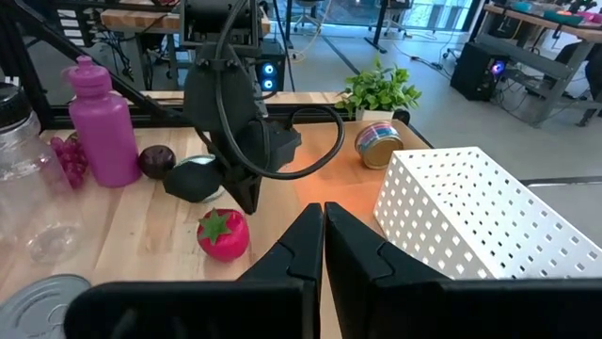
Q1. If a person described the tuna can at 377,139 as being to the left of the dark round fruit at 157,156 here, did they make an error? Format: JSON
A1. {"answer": "yes"}

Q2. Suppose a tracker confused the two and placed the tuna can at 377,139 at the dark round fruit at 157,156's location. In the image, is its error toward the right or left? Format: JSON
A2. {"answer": "left"}

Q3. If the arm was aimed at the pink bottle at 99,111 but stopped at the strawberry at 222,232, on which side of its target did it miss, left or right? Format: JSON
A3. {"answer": "right"}

